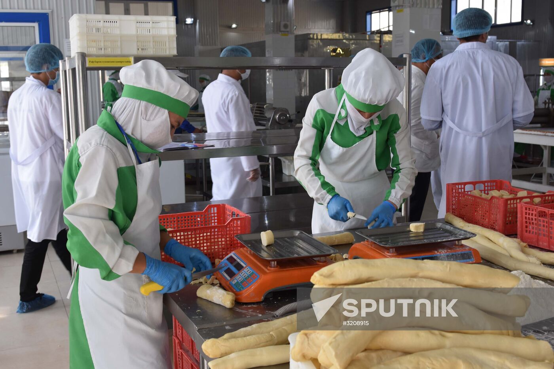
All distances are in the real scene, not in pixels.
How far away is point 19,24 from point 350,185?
4322 mm

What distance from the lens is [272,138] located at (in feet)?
14.4

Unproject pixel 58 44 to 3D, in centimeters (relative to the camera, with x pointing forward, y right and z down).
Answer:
(543, -223, -143)

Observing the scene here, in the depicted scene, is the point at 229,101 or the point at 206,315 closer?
the point at 206,315

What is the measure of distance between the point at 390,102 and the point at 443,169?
1.48 m

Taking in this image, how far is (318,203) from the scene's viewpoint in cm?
246

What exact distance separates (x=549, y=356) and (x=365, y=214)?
1.55 m

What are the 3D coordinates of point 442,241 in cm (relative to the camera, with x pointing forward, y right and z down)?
(175, 54, 19)

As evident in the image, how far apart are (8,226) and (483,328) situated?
478 cm

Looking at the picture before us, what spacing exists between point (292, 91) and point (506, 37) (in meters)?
7.17

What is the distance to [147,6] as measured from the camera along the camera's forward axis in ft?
36.7

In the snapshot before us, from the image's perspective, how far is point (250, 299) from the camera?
1559 millimetres

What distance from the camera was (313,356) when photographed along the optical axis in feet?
3.42

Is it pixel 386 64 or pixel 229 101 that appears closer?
pixel 386 64

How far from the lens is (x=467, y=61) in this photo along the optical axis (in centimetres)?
345

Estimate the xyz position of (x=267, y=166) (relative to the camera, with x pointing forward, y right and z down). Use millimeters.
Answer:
(6285, -115, -215)

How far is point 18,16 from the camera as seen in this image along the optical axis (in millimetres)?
5289

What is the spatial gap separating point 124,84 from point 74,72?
1.54m

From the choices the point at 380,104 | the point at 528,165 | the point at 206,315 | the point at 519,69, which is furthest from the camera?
the point at 528,165

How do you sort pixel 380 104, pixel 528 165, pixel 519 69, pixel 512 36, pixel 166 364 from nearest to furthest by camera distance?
pixel 166 364 < pixel 380 104 < pixel 519 69 < pixel 528 165 < pixel 512 36

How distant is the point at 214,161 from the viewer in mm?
4664

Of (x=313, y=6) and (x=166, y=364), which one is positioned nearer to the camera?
(x=166, y=364)

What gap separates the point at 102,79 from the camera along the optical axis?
577 centimetres
